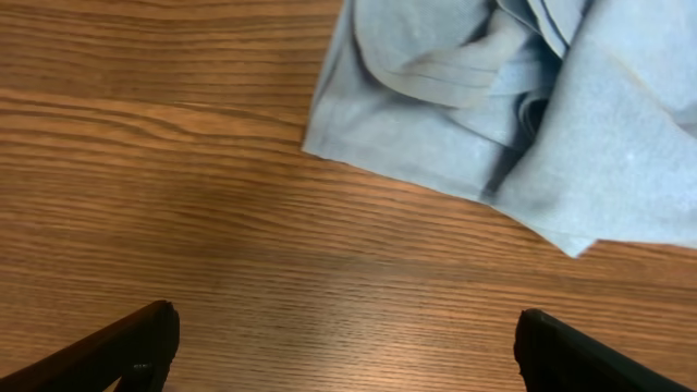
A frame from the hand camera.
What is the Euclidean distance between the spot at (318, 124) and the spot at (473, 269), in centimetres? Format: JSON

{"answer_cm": 11.8}

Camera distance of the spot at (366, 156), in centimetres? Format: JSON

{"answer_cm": 18.6}

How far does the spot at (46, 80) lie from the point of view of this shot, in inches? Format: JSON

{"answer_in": 6.9}

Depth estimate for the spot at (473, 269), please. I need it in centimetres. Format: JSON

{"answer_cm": 20.0}

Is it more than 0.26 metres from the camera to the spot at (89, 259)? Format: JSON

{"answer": false}

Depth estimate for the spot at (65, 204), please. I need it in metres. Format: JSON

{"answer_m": 0.186}

